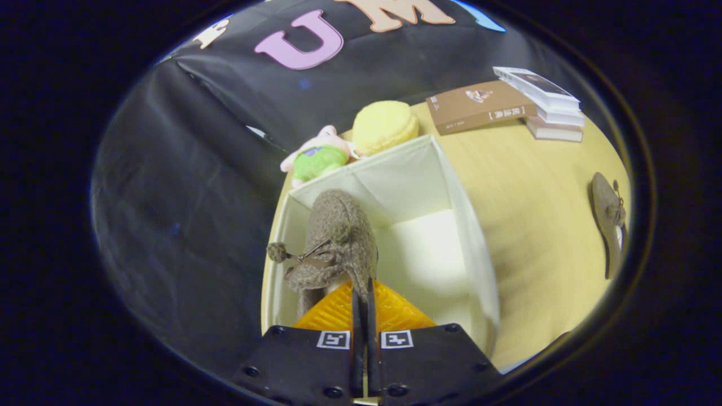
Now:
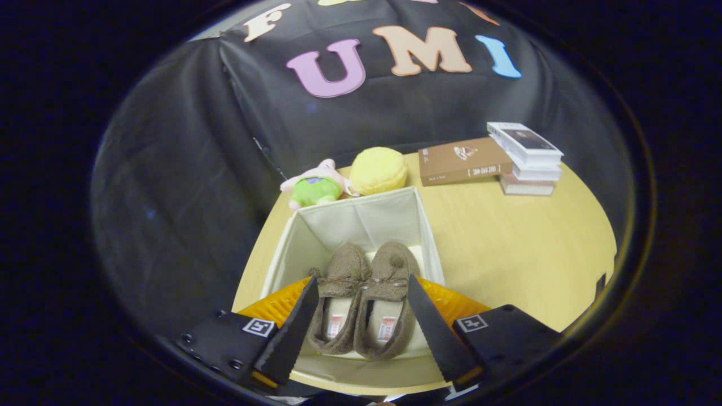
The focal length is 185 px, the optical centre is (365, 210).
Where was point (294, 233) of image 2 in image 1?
[289, 215]
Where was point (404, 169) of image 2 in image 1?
[414, 119]
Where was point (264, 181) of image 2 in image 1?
[269, 165]
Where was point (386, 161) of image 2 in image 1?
[391, 114]
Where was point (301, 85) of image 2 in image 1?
[277, 63]
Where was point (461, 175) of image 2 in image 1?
[481, 119]
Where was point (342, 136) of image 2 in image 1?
[337, 100]
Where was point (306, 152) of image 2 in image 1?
[303, 125]
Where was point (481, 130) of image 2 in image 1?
[488, 76]
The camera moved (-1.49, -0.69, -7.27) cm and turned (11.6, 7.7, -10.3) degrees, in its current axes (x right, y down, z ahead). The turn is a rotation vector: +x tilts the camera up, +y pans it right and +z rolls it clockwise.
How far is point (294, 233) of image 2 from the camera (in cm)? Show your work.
Same point in image 1: (289, 215)
Lens distortion: small
Without the rotation = (289, 215) rotated by (-11.6, -7.7, 10.3) degrees = (253, 237)
Disparity in x = 253 - 294 = -41 px
Pixels from centre = 253 - 365 = -112 px
Depth = (focal length · move right - pixels from centre · move ahead) / disparity = (185 · (-1.49) - (-112) · (-7.27)) / (-41) = (-275.65 - 814.24) / (-41) = -1089.89 / (-41) = 26.6 cm
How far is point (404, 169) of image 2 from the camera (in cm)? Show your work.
Same point in image 1: (414, 119)
Lens distortion: too large to triangulate
Estimated depth ≈ 45.9 cm
